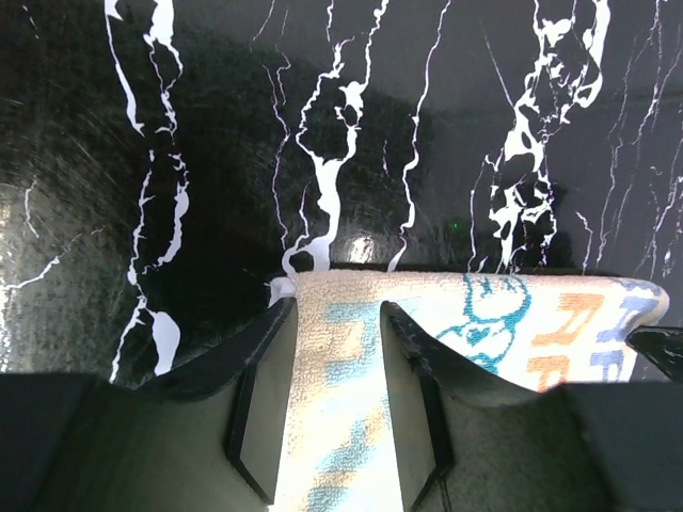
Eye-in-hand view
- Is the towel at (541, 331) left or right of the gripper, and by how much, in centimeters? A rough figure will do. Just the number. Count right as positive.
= 11
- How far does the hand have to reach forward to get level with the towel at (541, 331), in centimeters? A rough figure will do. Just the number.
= 3
